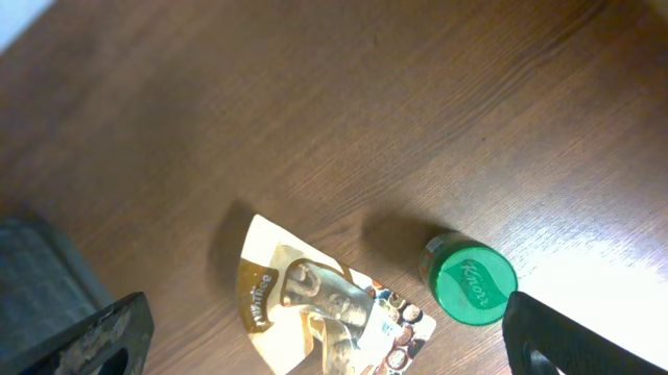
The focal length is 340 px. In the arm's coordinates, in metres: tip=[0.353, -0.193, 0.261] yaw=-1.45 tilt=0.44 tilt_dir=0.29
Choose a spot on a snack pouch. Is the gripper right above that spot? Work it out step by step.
Snack pouch: pixel (307, 298)
Where the gripper would land: (353, 221)
Error right in the image ≈ -0.043 m
Error up in the image ≈ -0.072 m
Image right, in the arm's axes = (cos(yaw), sin(yaw)) = (cos(-1.45), sin(-1.45)) = (0.121, -0.993)
Image up, in the arm's axes = (-sin(yaw), cos(yaw)) = (0.993, 0.121)
Move = error right × image right + error up × image up = -0.043 × (0.121, -0.993) + (-0.072) × (0.993, 0.121) = (-0.077, 0.034) m
Target = tip + move = (0.353, -0.193) + (-0.077, 0.034) = (0.276, -0.159) m
Length of the move = √((-0.077)² + 0.034²) = 0.084 m
Lined up (within 0.02 m)? 0.084 ≥ 0.02, so no
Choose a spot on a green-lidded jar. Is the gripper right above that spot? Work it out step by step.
Green-lidded jar: pixel (467, 272)
Where the gripper would land: (353, 221)
Error right in the image ≈ 0.095 m
Error up in the image ≈ -0.033 m
Image right, in the arm's axes = (cos(yaw), sin(yaw)) = (cos(-1.45), sin(-1.45)) = (0.121, -0.993)
Image up, in the arm's axes = (-sin(yaw), cos(yaw)) = (0.993, 0.121)
Move = error right × image right + error up × image up = 0.095 × (0.121, -0.993) + (-0.033) × (0.993, 0.121) = (-0.021, -0.098) m
Target = tip + move = (0.353, -0.193) + (-0.021, -0.098) = (0.332, -0.291) m
Length of the move = √((-0.021)² + (-0.098)²) = 0.100 m
Lined up (within 0.02 m)? 0.100 ≥ 0.02, so no
